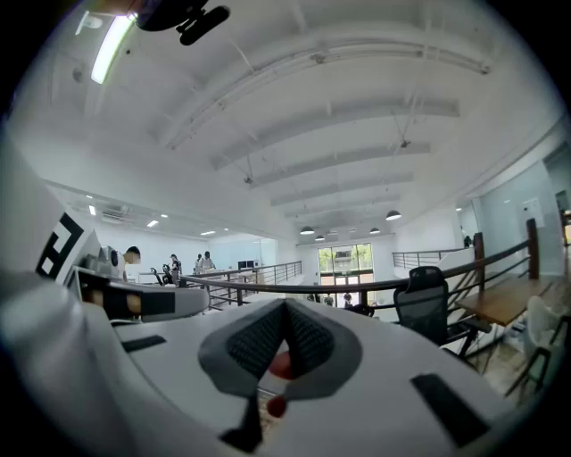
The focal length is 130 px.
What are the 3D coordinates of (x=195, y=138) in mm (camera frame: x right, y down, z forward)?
(-1772, -1786, 2029)

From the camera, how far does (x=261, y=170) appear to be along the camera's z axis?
358.9 centimetres

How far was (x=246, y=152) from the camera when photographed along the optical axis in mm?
2554

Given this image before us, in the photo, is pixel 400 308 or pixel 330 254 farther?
pixel 330 254

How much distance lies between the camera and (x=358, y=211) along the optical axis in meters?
5.927

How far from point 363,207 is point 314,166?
3625 millimetres

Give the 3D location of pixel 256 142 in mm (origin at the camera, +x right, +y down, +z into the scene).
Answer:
(-623, -1811, 2448)

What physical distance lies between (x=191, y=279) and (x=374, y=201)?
21.226 ft

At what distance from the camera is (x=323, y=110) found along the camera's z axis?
1.844 meters

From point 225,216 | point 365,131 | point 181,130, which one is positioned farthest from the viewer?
point 225,216

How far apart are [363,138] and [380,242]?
5.414 metres

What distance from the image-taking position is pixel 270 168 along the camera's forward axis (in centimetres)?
355.6

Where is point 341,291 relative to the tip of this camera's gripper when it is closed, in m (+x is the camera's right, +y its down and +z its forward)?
(0.504, 0.505, 1.015)

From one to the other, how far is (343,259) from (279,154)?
565.1 centimetres

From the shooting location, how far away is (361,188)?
426.3 centimetres

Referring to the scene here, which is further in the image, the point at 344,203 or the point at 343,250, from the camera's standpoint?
the point at 343,250

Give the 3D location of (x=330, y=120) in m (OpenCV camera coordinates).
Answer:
(0.777, -1.947, 1.945)

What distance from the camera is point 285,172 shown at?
3745mm

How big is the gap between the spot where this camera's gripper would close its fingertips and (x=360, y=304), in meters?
1.169

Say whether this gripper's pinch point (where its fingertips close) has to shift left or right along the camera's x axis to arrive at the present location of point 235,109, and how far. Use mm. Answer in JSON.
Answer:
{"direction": "left", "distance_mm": 849}

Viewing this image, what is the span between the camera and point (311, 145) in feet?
9.013

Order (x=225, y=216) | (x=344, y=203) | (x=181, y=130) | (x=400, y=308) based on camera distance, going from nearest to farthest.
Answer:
(x=400, y=308) → (x=181, y=130) → (x=225, y=216) → (x=344, y=203)

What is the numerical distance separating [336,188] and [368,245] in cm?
367.7

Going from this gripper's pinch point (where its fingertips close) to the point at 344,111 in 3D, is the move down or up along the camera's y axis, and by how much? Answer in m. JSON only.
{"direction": "up", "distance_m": 2.163}

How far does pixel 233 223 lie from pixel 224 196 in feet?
2.554

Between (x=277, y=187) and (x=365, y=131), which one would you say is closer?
(x=365, y=131)

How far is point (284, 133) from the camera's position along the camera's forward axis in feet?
7.389
